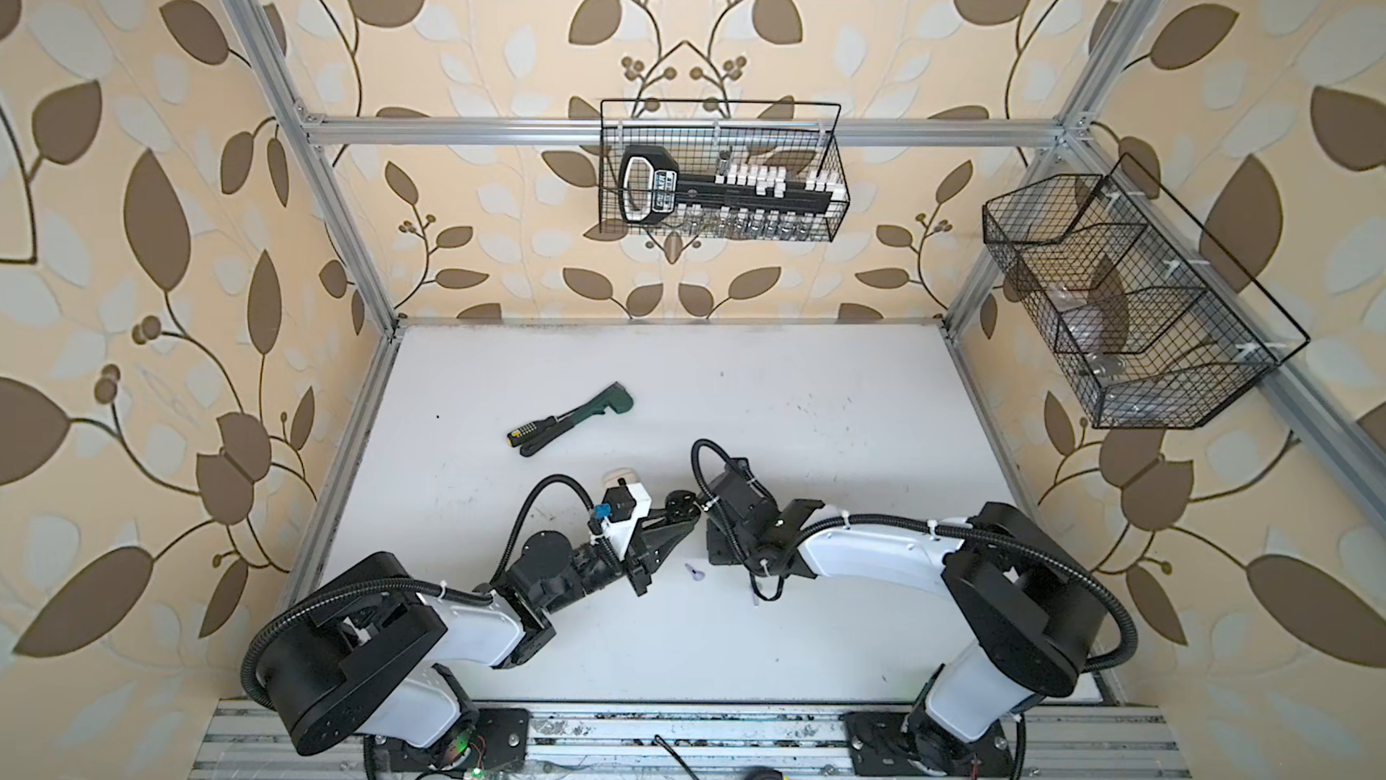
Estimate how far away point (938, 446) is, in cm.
104.0
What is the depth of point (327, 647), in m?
0.460
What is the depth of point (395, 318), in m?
1.259
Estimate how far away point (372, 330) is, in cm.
123.5
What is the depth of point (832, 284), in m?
1.188
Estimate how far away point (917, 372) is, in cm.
114.6
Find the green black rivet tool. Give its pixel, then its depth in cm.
(615, 398), 108.7 cm
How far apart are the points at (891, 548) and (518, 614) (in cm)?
39.0
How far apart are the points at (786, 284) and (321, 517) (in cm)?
95.4
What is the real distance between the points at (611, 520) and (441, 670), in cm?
26.1
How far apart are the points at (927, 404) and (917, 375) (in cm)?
6.9
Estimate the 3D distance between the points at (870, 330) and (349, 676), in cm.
110.4
